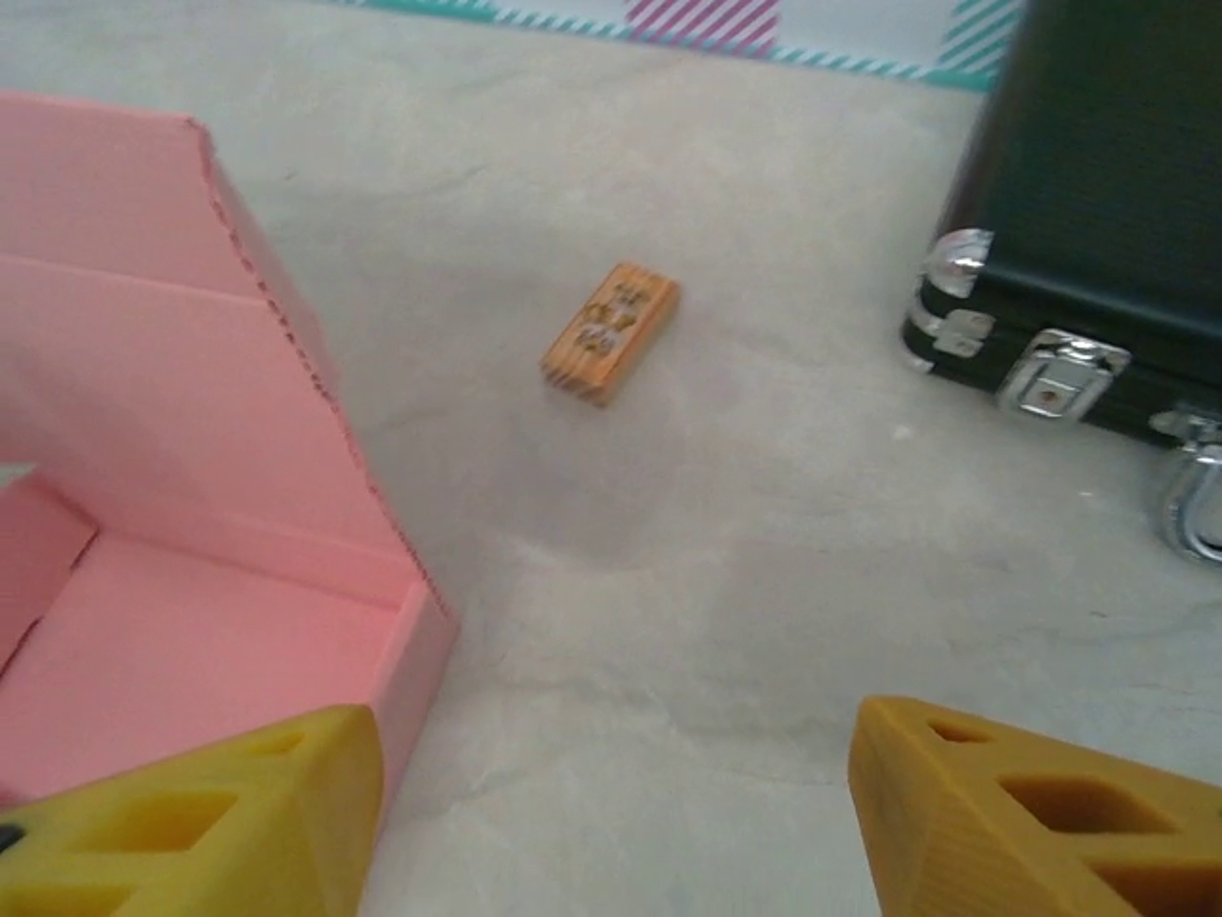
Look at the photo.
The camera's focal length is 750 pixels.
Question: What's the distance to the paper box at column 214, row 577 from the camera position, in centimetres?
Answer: 27 cm

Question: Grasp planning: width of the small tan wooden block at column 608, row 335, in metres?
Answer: 0.03 m

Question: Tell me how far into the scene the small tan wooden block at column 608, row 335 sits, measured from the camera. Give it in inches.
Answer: 12 in

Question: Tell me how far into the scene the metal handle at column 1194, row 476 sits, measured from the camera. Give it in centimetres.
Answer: 24 cm

